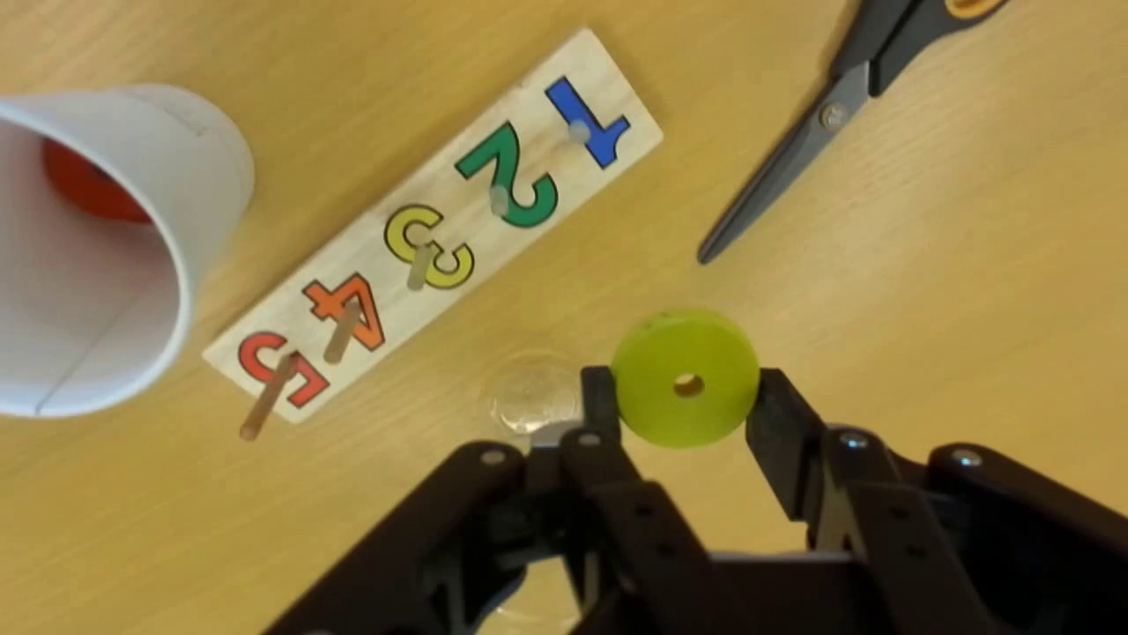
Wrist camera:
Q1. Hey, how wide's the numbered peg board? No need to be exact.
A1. 5 centimeters

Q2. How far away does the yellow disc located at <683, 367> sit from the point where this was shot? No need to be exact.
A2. 15 centimeters

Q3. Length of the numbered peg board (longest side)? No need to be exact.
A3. 21 centimeters

